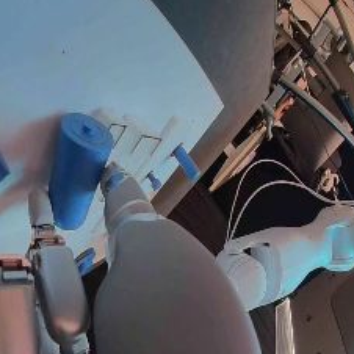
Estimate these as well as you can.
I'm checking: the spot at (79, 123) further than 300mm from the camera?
no

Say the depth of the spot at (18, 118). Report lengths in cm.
About 8.3cm.

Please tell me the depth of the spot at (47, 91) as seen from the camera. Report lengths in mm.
Somewhere near 92mm.

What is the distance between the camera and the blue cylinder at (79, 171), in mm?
104mm or so.

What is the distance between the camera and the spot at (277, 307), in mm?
It's roughly 2627mm from the lens.

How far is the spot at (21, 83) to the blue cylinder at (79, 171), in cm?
The distance is about 4.7cm.

